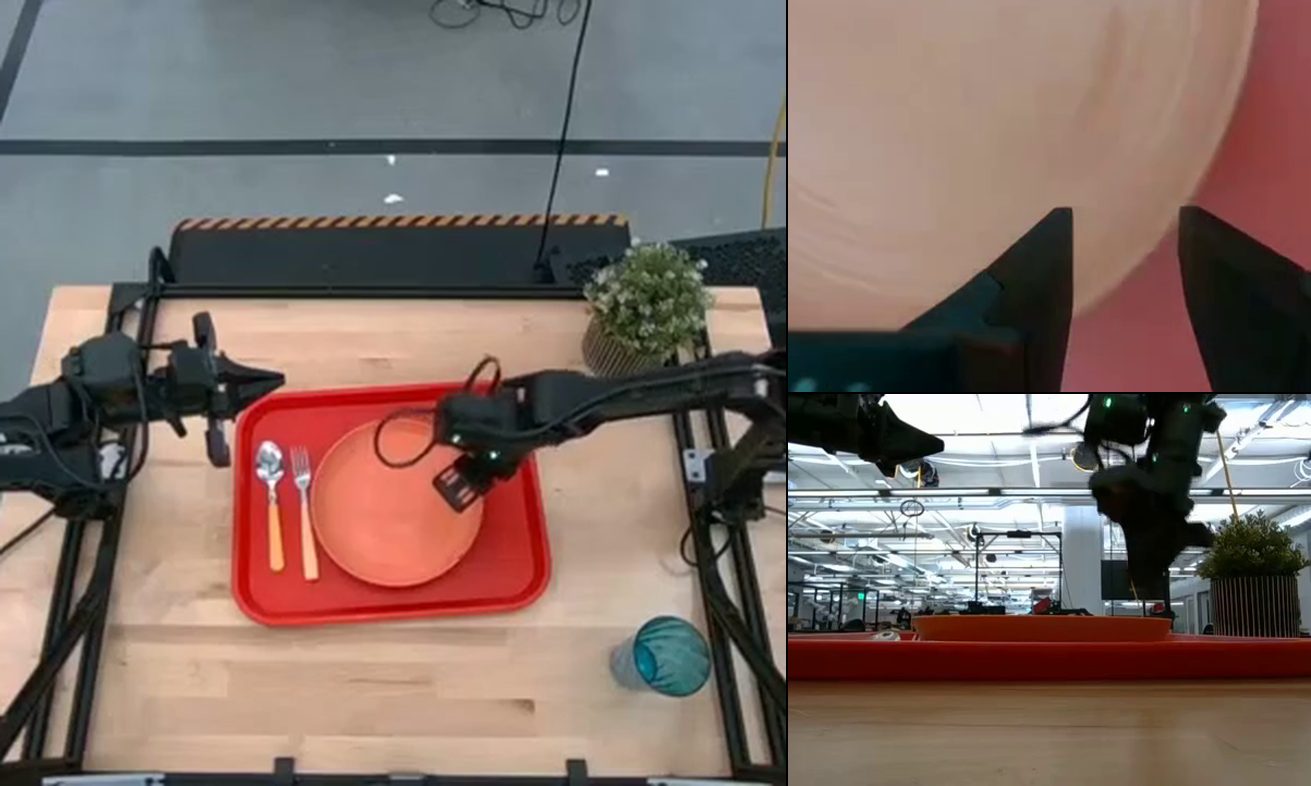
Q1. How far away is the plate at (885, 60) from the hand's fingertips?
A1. approx. 10.6 cm

